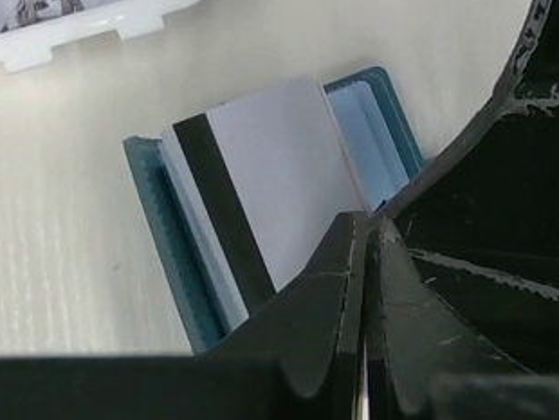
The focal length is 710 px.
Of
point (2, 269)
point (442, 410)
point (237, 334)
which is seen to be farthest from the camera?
point (2, 269)

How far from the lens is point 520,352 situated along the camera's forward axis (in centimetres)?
14.8

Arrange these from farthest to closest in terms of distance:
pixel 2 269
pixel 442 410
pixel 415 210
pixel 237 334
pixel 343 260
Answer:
pixel 2 269
pixel 415 210
pixel 343 260
pixel 237 334
pixel 442 410

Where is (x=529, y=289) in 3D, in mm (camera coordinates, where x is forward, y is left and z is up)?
(142, -51, -16)

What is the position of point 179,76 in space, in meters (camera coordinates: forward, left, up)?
(0.266, 0.037, 0.050)

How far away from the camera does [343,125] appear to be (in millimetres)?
268

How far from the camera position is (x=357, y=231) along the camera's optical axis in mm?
135

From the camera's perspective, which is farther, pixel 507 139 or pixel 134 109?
pixel 134 109

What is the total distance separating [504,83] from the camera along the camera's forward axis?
12.8 cm

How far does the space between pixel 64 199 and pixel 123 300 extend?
42 mm

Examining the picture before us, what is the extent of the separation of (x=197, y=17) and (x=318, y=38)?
47mm

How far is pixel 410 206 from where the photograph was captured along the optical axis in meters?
0.155

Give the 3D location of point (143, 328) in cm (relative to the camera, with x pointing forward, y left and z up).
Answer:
(26.5, 4.8, -4.2)

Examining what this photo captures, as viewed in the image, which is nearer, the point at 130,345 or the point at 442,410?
the point at 442,410

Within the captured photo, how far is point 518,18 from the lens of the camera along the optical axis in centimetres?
28.3

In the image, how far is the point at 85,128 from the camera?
0.262m

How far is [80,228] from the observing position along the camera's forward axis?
0.262 m

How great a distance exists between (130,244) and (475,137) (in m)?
0.158

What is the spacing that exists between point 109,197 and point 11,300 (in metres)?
0.048

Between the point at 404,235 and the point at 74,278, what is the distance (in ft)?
0.474

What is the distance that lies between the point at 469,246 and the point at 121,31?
13.4 centimetres

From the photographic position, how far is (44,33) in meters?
0.220

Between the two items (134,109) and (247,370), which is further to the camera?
(134,109)
